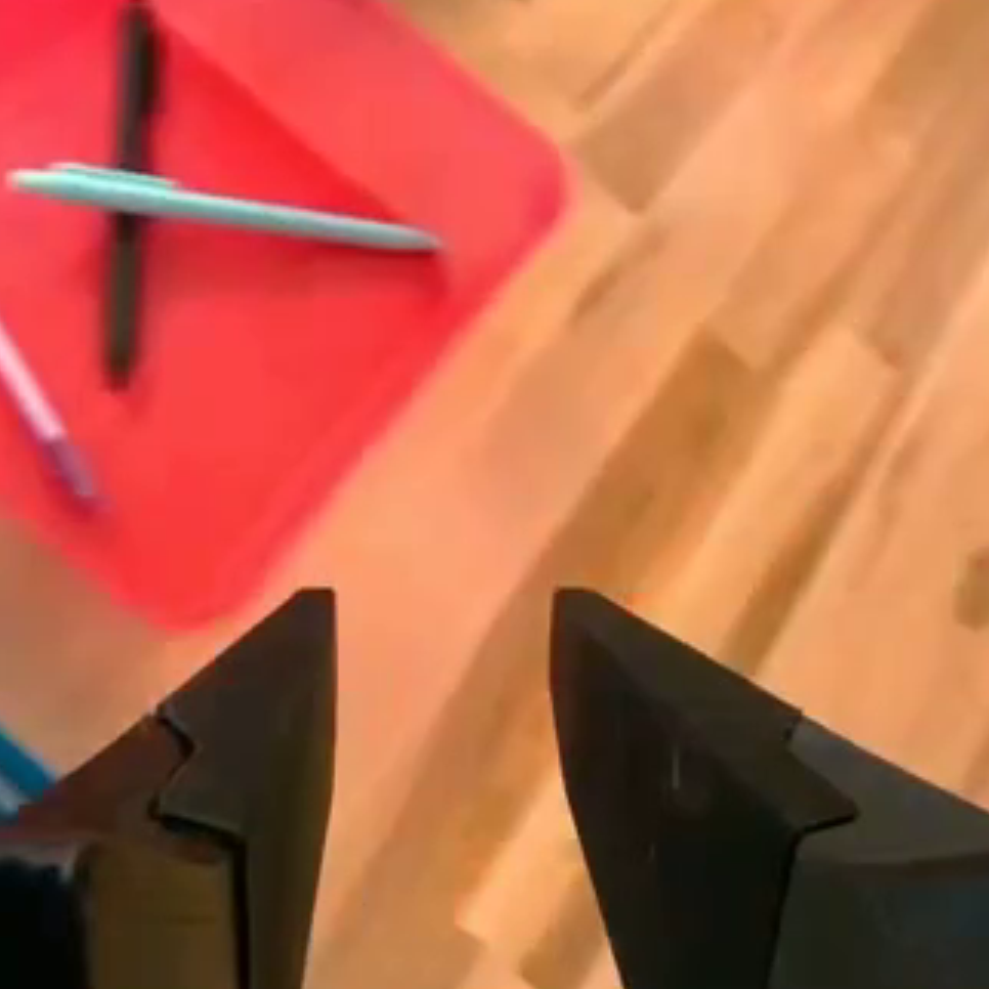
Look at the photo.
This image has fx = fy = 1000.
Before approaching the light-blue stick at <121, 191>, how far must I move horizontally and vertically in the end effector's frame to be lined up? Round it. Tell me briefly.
You'd move 9 centimeters to the left and 3 centimeters up.

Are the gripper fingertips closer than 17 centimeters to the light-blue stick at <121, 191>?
no

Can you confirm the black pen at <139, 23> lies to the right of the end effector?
no

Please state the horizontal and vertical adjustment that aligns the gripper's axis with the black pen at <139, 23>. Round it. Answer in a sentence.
Move the gripper 9 centimeters to the left and 8 centimeters up.

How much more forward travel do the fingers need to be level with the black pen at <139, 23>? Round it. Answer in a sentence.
The along-axis distance from the fingertips to the black pen at <139, 23> works out to 28 centimeters.

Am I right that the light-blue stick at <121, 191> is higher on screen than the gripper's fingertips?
Yes.

